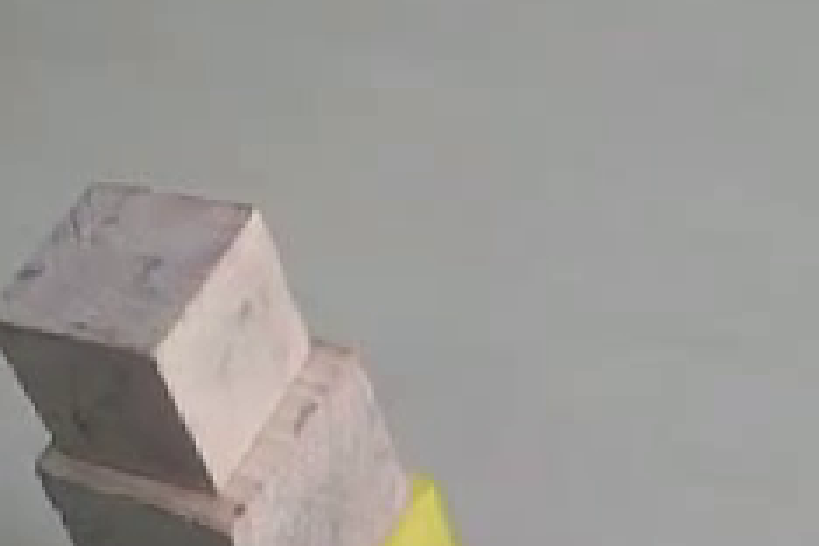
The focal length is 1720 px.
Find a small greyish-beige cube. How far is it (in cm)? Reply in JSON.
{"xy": [148, 330], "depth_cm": 30.9}
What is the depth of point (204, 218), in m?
0.328
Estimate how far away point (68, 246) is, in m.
0.331
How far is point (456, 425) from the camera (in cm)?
57.6
